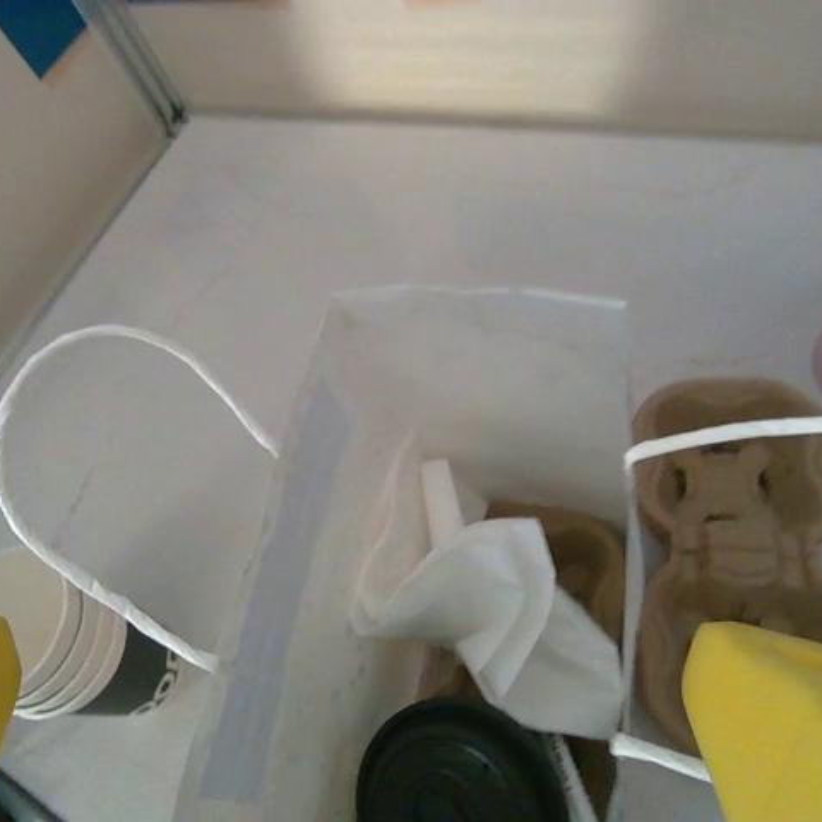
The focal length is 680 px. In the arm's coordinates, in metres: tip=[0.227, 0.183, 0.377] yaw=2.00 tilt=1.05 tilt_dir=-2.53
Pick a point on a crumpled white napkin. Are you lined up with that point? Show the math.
Crumpled white napkin: at (499, 589)
Spot straight below the gripper: (509, 761)
Offset right in the picture ≈ 0.005 m
Offset up in the picture ≈ 0.065 m
Picture right, in the arm's axes = (cos(yaw), sin(yaw)) = (cos(2.00), sin(2.00)) = (-0.416, 0.909)
Picture up, in the arm's axes = (-sin(yaw), cos(yaw)) = (-0.909, -0.416)
Move = offset right × picture right + offset up × picture up = 0.005 × (-0.416, 0.909) + 0.065 × (-0.909, -0.416) = (-0.061, -0.022) m
New position = tip + move = (0.227, 0.183) + (-0.061, -0.022) = (0.166, 0.161) m
Length of the move = √((-0.061)² + (-0.022)²) = 0.065 m
Lined up (within 0.02 m)? 0.065 ≥ 0.02, so no
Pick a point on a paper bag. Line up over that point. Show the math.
Paper bag: at (291, 564)
Spot straight below the gripper: (509, 761)
Offset right in the picture ≈ -0.069 m
Offset up in the picture ≈ 0.067 m
Picture right, in the arm's axes = (cos(yaw), sin(yaw)) = (cos(2.00), sin(2.00)) = (-0.416, 0.909)
Picture up, in the arm's axes = (-sin(yaw), cos(yaw)) = (-0.909, -0.416)
Move = offset right × picture right + offset up × picture up = -0.069 × (-0.416, 0.909) + 0.067 × (-0.909, -0.416) = (-0.032, -0.091) m
New position = tip + move = (0.227, 0.183) + (-0.032, -0.091) = (0.195, 0.092) m
Length of the move = √((-0.032)² + (-0.091)²) = 0.096 m
Lined up before the move (within 0.02 m)? 0.096 ≥ 0.02, so no
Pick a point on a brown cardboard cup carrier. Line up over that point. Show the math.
Brown cardboard cup carrier: at (730, 516)
Spot straight below the gripper: (509, 761)
Offset right in the picture ≈ 0.135 m
Offset up in the picture ≈ 0.139 m
Picture right, in the arm's axes = (cos(yaw), sin(yaw)) = (cos(2.00), sin(2.00)) = (-0.416, 0.909)
Picture up, in the arm's axes = (-sin(yaw), cos(yaw)) = (-0.909, -0.416)
Move = offset right × picture right + offset up × picture up = 0.135 × (-0.416, 0.909) + 0.139 × (-0.909, -0.416) = (-0.183, 0.065) m
New position = tip + move = (0.227, 0.183) + (-0.183, 0.065) = (0.044, 0.248) m
Length of the move = √((-0.183)² + 0.065²) = 0.194 m
Lined up before the move (within 0.02 m)? 0.194 ≥ 0.02, so no
